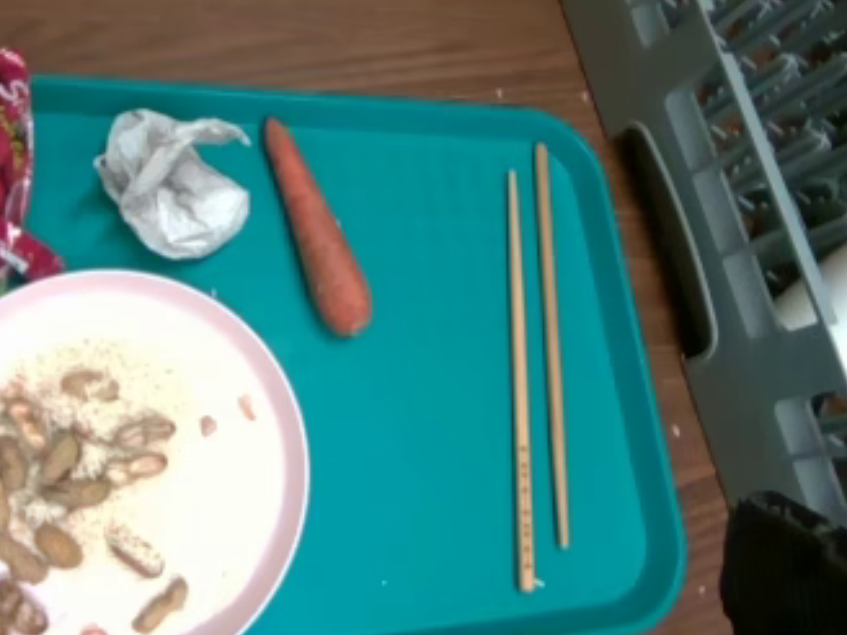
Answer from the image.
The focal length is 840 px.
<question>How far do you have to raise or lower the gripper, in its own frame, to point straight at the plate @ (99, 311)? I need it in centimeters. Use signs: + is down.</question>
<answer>14.2</answer>
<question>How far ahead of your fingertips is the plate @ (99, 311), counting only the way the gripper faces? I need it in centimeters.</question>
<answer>27.4</answer>
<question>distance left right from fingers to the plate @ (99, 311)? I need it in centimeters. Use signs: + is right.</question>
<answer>-11.0</answer>
